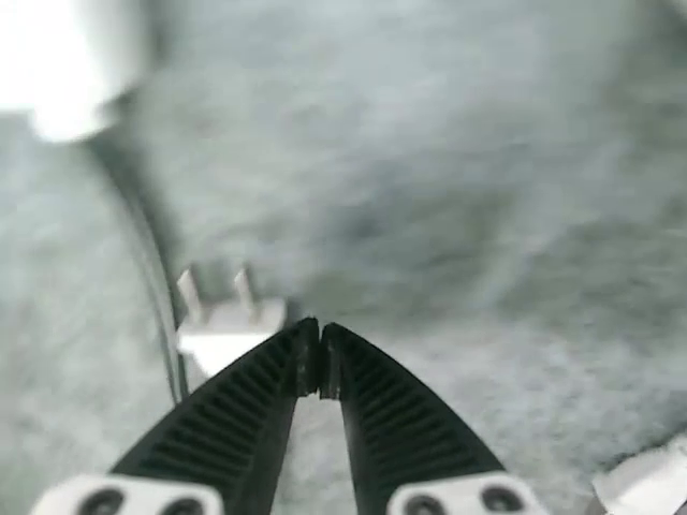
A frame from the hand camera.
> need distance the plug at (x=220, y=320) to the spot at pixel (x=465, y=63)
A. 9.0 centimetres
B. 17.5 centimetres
A
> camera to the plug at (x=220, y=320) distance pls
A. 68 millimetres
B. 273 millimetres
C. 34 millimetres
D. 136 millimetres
D
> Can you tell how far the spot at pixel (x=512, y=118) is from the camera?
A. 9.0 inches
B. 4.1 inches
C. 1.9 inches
B
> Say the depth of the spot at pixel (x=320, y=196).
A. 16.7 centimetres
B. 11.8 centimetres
B
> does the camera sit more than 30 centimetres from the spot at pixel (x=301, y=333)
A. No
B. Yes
A
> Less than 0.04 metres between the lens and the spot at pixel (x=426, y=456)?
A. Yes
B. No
B
